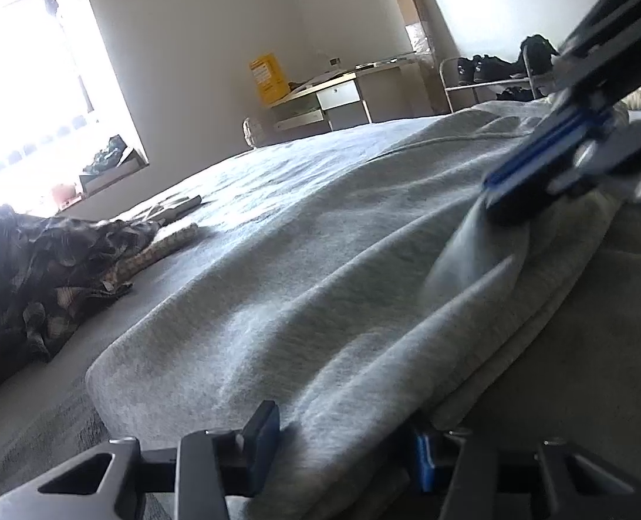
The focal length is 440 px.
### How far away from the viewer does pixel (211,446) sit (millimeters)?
approx. 90 mm

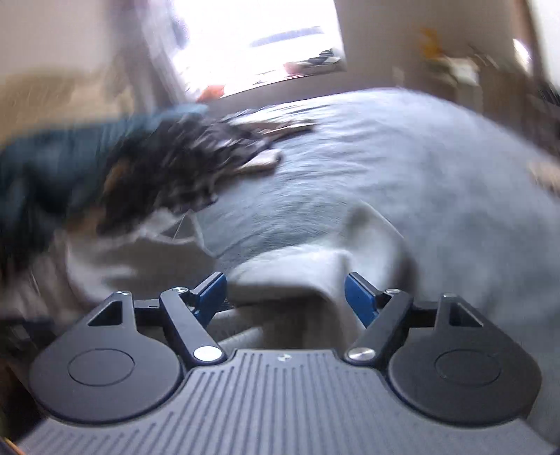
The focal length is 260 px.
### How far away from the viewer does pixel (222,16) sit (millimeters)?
approx. 2046 mm

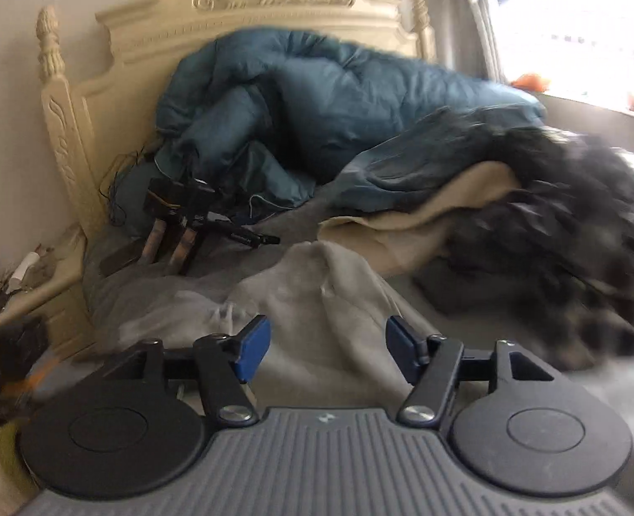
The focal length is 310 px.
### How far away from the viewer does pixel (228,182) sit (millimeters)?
approx. 678 mm

